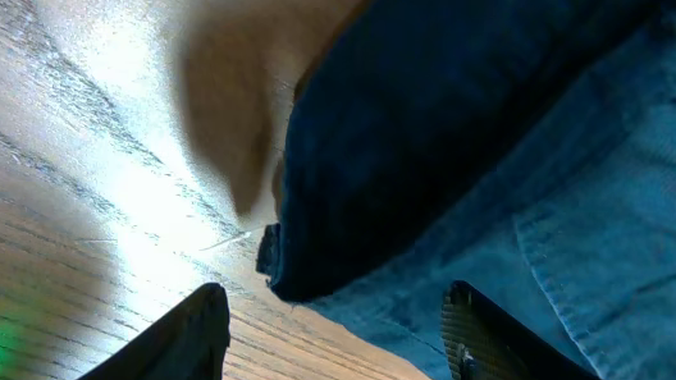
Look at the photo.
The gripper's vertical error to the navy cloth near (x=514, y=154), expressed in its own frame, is 29 millimeters up.
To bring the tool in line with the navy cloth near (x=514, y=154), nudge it right.
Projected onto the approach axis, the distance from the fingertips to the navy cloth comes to 19 millimeters.
